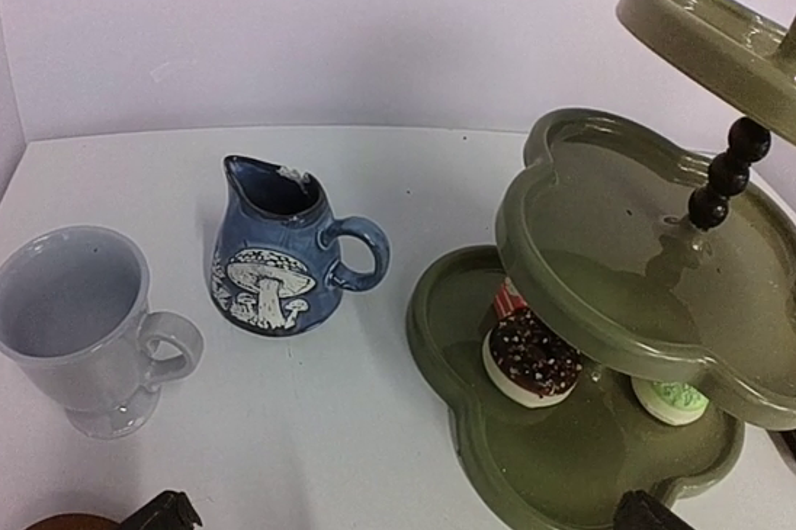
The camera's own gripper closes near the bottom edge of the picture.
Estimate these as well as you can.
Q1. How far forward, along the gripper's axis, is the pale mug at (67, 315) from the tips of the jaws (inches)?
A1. 5.2 inches

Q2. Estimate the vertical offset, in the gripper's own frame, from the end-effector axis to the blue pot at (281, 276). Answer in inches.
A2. 1.5 inches down

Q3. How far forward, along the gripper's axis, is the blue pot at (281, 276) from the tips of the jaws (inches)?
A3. 7.8 inches

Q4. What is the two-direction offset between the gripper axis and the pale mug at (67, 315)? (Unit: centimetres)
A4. 18.6 centimetres left, then 3.1 centimetres down

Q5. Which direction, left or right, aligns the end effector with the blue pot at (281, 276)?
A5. left

